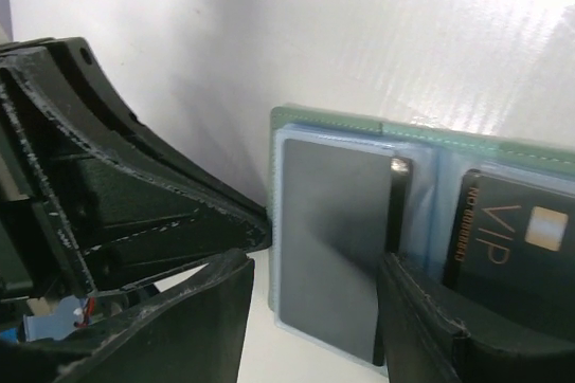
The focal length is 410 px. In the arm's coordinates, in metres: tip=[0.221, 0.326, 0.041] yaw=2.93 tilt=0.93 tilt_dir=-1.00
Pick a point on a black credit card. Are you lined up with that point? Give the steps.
Black credit card: pixel (567, 265)
Going straight down, the gripper lands at: (333, 255)
Gap right in the image ≈ 0.075 m
Gap up in the image ≈ 0.016 m, after correcting for the viewing angle (in raw pixels, the point is below the landing spot)
Image right, in the arm's axes = (cos(yaw), sin(yaw)) = (cos(2.93), sin(2.93)) = (-0.978, 0.210)
Image up, in the arm's axes = (-sin(yaw), cos(yaw)) = (-0.210, -0.978)
Move = gap right × image right + gap up × image up = 0.075 × (-0.978, 0.210) + 0.016 × (-0.210, -0.978) = (-0.077, 0.000) m
Goal = tip + move = (0.221, 0.326) + (-0.077, 0.000) = (0.144, 0.326) m
Distance to move = √((-0.077)² + 0.000²) = 0.077 m
Lined up (within 0.02 m)? 0.077 ≥ 0.02, so no
